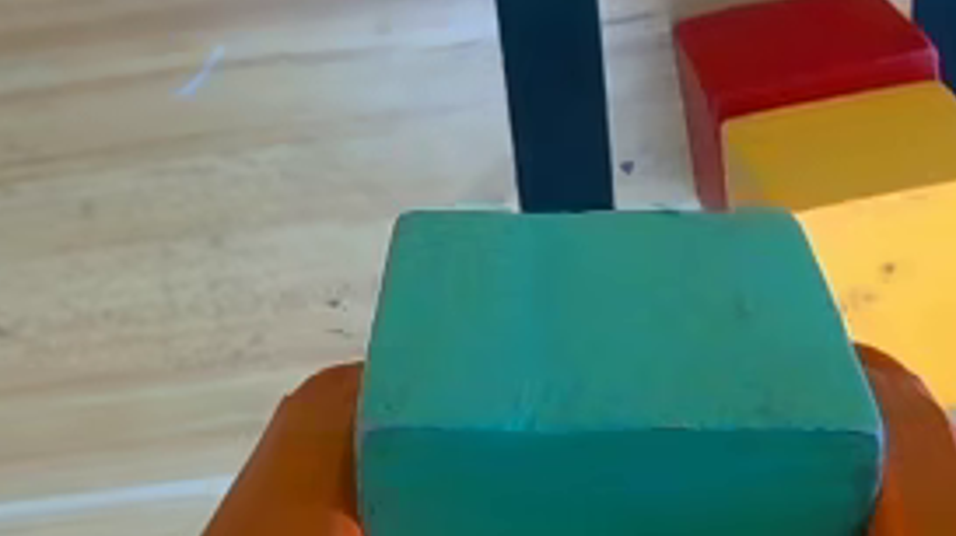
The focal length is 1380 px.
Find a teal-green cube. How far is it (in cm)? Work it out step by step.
Pixel: (618, 425)
Edges: (358, 491), (877, 486)
Apparent span = √((877 − 358)² + (491 − 486)²) = 519 px
Physical span ≈ 4.2 cm
Depth = focal length × physical span / apparent span = 1380 × 4.2 / 519 = 11.2 cm
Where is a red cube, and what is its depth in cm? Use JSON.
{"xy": [810, 47], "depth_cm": 24.6}
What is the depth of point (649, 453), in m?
0.111
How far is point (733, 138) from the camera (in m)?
0.229
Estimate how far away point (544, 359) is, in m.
0.117
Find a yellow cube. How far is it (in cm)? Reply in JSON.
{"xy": [905, 194], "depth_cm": 20.5}
